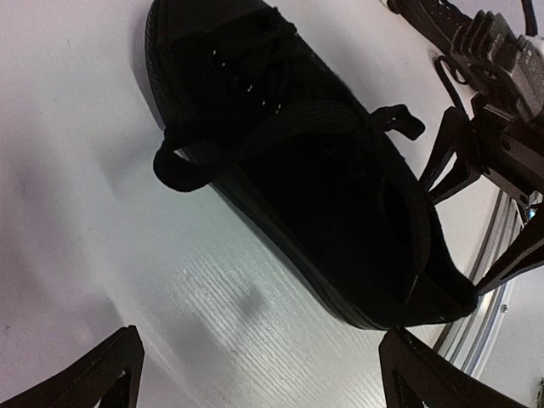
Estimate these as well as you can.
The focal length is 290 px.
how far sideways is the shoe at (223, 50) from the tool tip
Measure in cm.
Left by 1.9 cm
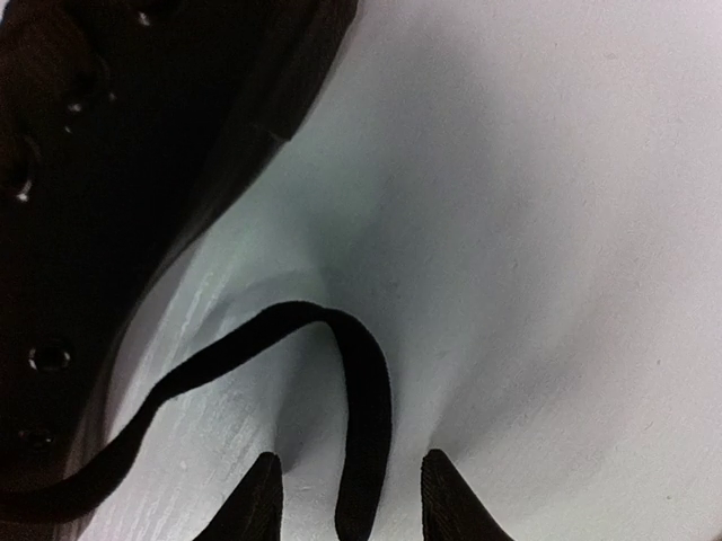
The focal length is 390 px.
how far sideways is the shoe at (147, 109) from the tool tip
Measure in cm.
Left by 3.2 cm
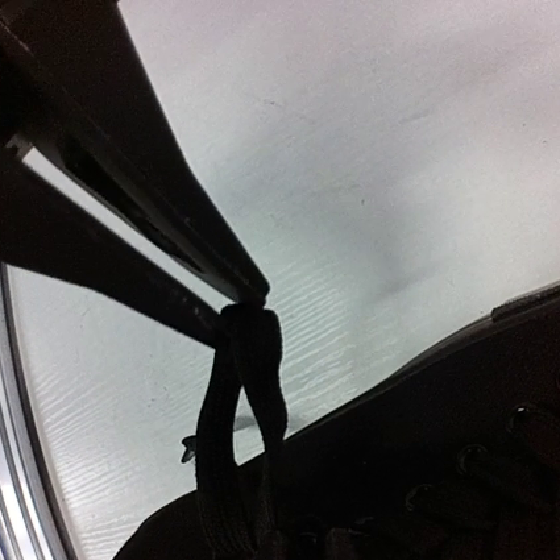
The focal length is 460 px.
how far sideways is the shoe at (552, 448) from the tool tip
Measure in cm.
Right by 5.6 cm
